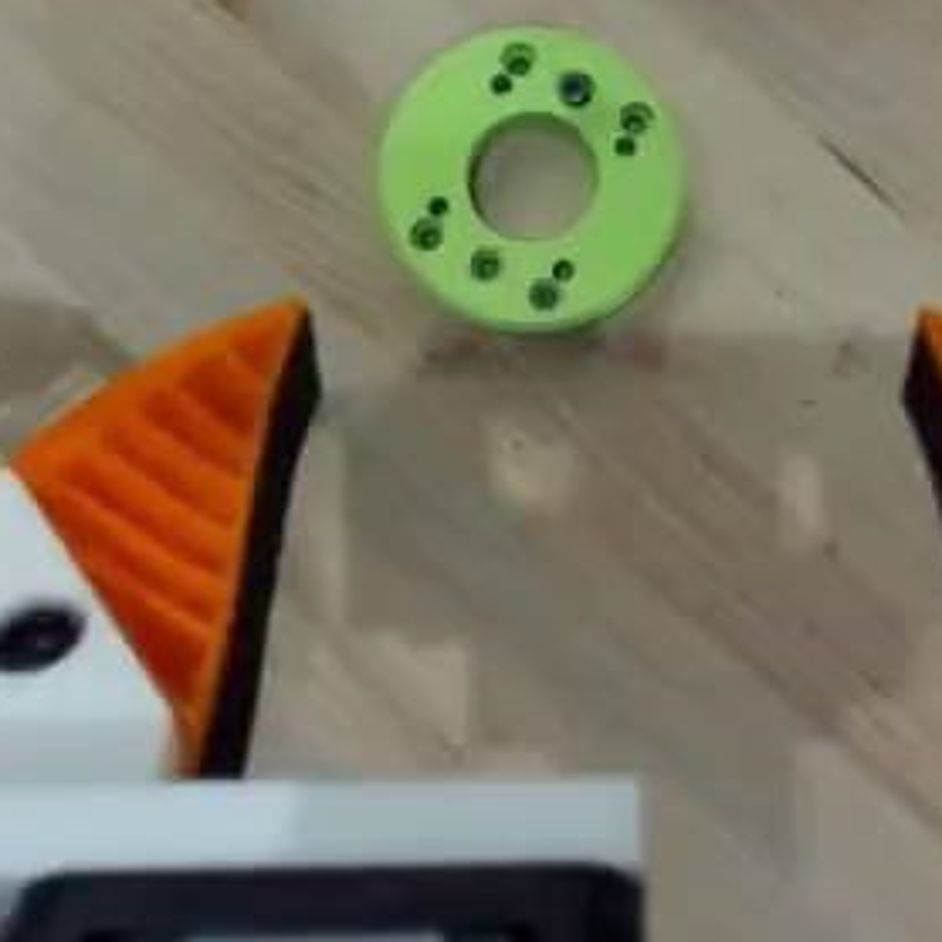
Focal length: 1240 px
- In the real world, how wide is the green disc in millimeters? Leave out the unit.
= 87
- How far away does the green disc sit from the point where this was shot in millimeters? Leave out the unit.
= 359
